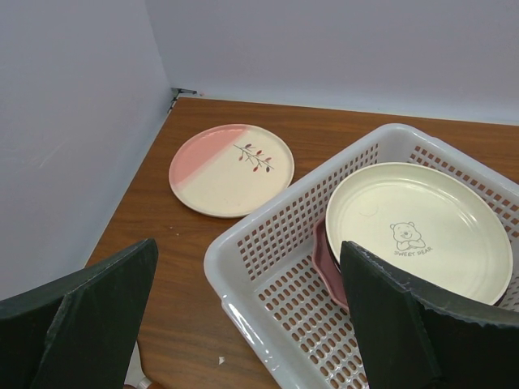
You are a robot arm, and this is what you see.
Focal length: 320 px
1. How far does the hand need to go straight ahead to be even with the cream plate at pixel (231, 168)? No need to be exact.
~31 cm
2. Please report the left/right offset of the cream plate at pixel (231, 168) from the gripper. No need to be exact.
5 cm to the left
